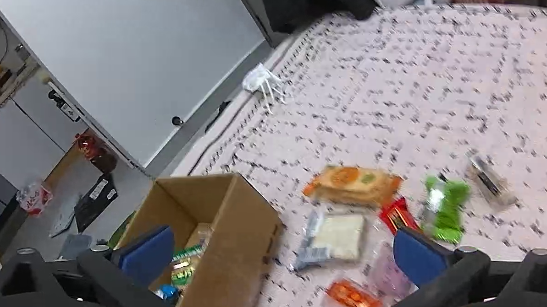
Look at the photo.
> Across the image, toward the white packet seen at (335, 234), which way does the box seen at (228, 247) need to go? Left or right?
right
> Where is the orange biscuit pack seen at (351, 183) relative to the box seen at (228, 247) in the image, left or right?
right
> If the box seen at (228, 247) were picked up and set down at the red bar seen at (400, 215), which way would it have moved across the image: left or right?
right
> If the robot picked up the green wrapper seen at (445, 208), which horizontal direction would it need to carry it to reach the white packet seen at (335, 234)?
left
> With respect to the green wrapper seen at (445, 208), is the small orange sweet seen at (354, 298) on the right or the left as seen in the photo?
left
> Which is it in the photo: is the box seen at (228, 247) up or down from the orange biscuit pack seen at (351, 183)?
down
